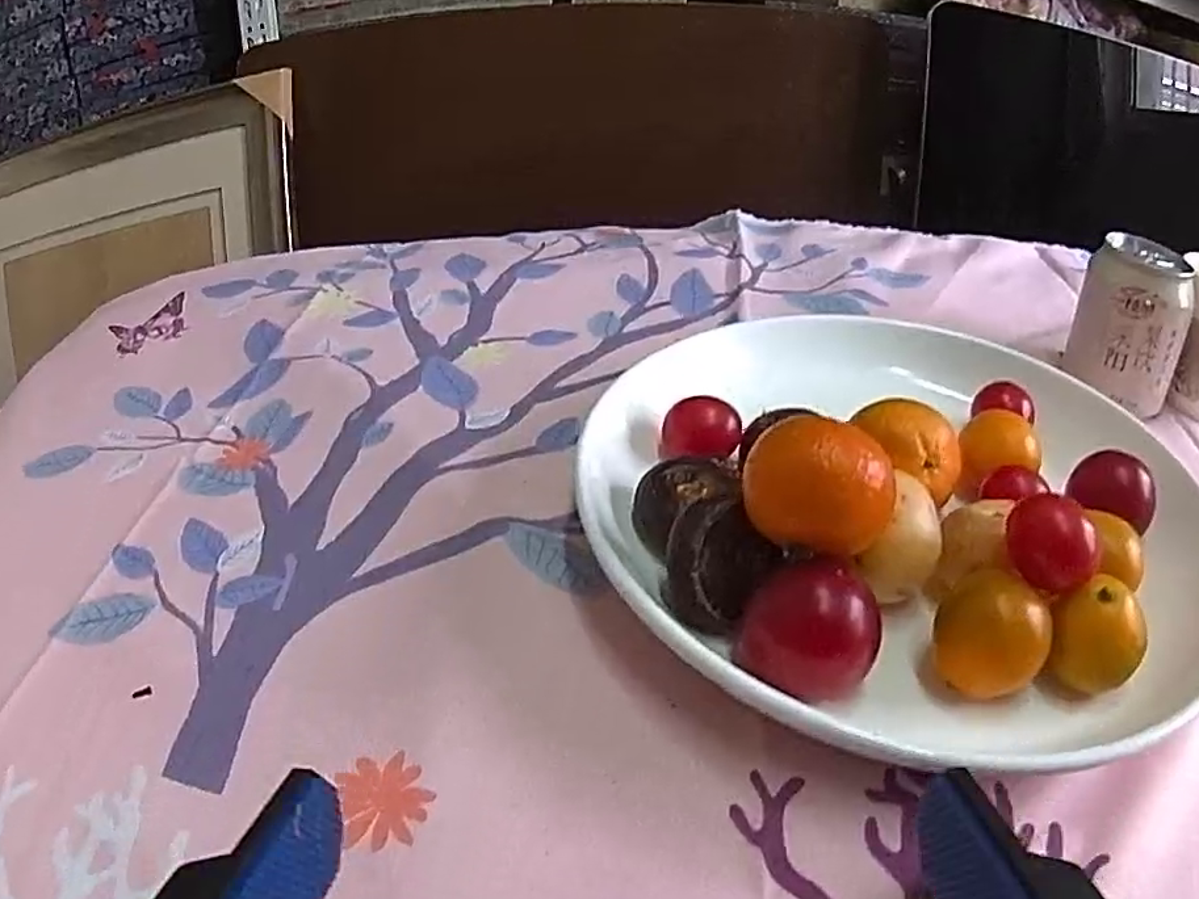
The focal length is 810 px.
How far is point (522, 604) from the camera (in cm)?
26.7
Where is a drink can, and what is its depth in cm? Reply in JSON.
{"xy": [1132, 320], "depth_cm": 33.8}
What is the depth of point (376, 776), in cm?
21.7
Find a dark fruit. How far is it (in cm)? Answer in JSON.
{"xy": [810, 629], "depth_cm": 21.3}
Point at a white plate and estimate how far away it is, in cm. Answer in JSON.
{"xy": [833, 368], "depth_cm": 36.0}
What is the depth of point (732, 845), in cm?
20.3
